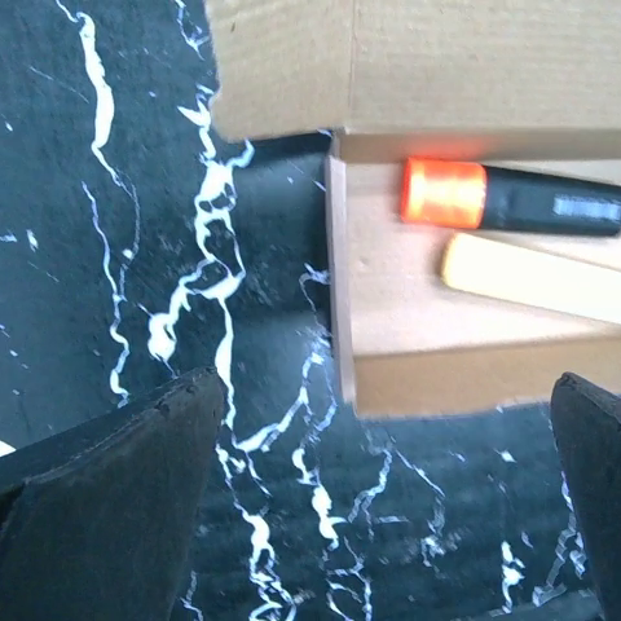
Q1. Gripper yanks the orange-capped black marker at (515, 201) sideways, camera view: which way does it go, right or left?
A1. left

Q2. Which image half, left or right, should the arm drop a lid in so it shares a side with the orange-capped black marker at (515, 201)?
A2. right

